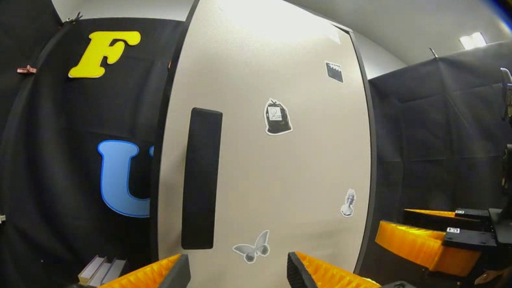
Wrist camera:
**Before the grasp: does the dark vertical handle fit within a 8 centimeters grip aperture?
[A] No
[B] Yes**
[B]

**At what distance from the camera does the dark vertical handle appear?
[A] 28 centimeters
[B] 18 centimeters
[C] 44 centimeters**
[A]

